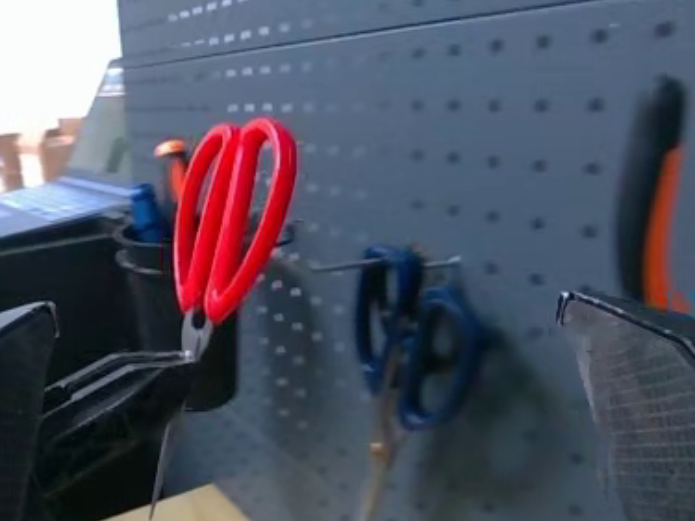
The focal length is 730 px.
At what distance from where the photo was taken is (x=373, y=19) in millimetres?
365

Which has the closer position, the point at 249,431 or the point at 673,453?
the point at 673,453

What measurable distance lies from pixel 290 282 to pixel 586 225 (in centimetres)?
23.0

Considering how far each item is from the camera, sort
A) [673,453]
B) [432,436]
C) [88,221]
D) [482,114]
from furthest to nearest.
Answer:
[88,221]
[432,436]
[482,114]
[673,453]

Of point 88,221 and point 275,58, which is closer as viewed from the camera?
point 275,58

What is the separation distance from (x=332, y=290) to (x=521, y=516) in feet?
0.532

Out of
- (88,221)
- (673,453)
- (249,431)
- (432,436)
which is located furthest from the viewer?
(88,221)

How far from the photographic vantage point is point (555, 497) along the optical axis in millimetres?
327

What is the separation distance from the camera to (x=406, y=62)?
0.350 metres

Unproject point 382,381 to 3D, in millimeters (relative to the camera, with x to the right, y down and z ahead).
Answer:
(16, 59, 364)

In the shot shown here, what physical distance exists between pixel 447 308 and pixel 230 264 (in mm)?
95

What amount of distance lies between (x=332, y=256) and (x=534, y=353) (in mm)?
148

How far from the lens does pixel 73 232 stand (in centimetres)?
81.7

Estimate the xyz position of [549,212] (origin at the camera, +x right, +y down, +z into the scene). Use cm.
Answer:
(7.8, -1.9, 30.1)

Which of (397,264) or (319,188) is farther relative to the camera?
(319,188)

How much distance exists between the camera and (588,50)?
0.275 metres

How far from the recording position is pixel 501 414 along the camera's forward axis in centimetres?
34.4

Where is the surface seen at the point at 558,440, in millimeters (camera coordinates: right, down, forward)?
(87, 75, 320)

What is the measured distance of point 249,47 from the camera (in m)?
0.469

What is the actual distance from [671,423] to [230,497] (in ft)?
1.948

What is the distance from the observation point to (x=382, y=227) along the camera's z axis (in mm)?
389

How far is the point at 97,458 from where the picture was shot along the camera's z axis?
245 millimetres

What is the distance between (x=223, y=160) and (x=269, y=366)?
256 mm
